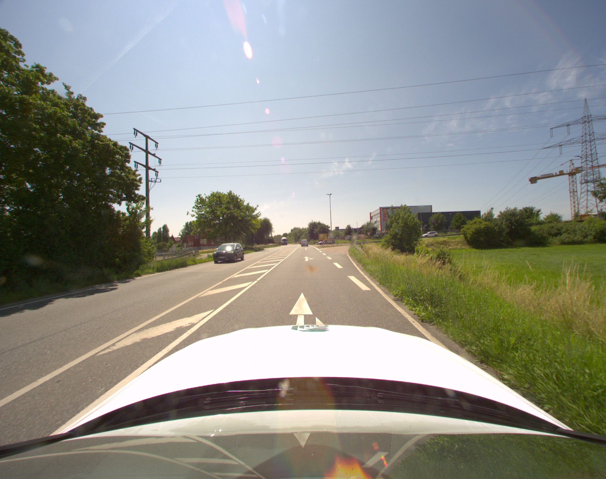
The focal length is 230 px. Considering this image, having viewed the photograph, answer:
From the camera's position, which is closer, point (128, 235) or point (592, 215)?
point (128, 235)

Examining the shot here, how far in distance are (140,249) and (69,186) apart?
4976 mm

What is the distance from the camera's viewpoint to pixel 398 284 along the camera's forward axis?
19.1 feet

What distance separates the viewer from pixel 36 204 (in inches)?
346

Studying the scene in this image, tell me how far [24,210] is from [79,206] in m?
2.02

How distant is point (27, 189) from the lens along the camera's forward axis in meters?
8.94

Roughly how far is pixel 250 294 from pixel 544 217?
108m

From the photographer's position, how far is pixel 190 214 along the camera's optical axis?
4352cm

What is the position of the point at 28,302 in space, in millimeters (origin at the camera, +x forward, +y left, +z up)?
(6322, 7443, -1672)

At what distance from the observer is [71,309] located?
5.54 meters

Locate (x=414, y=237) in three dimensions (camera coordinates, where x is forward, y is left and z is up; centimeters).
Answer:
(4469, -2205, 30)

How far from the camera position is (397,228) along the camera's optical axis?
143 feet

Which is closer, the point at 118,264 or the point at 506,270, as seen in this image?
the point at 118,264

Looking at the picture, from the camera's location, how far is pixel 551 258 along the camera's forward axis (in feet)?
80.2

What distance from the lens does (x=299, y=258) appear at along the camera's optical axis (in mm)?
19696

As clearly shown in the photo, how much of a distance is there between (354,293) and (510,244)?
61.0 m

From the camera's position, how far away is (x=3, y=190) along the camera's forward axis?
757cm

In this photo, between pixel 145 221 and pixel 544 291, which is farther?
pixel 145 221

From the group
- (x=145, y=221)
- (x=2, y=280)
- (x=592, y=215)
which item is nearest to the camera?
(x=2, y=280)

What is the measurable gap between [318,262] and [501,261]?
802 inches

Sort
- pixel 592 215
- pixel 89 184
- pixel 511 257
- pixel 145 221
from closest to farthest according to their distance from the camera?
1. pixel 89 184
2. pixel 145 221
3. pixel 511 257
4. pixel 592 215

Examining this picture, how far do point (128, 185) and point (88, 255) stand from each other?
12.3 ft

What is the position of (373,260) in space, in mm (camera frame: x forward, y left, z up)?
(12827, -3998, -1180)
